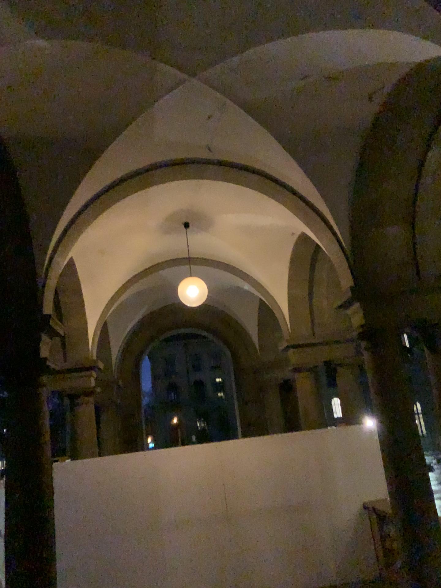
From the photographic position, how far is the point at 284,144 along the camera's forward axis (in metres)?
4.99

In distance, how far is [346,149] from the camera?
4848 mm

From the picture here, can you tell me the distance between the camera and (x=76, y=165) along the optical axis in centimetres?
469

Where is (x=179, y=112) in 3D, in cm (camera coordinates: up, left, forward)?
(162, 37, 452)

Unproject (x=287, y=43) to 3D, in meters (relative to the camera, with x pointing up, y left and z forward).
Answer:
(1.85, -0.51, 3.71)

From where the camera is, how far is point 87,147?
15.1ft

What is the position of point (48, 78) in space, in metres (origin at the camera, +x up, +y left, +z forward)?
(1.56, 1.27, 3.64)

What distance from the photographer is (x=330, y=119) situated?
4.52 meters

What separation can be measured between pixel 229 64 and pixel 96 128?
1332 mm

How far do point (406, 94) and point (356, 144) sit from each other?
737 mm

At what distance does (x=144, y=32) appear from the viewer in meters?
3.48

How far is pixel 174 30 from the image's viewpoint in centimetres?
356

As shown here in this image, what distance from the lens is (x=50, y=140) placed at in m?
4.28

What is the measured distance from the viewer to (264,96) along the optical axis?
432 cm
